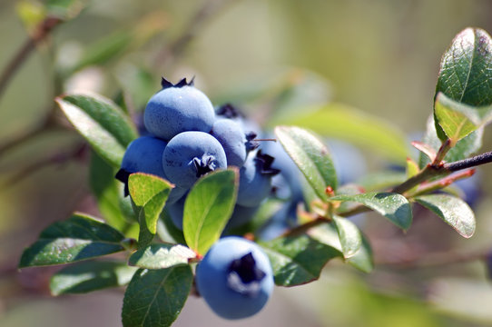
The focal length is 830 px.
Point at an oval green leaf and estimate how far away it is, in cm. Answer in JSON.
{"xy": [73, 242], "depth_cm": 11.8}
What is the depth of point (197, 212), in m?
0.113
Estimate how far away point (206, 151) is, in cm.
11.0
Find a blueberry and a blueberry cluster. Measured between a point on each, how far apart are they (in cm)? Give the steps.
Blueberry: at (235, 278), depth ≈ 11.0 cm
Blueberry cluster: at (196, 156), depth ≈ 11.0 cm
Difference in the image plane ≈ 1.7 cm
Depth difference = 11.0 - 11.0 = 0.0 cm
Total distance = √(difference in the image plane² + depth difference²) = √(1.7² + 0.0²) = 1.7 cm
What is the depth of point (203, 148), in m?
0.110
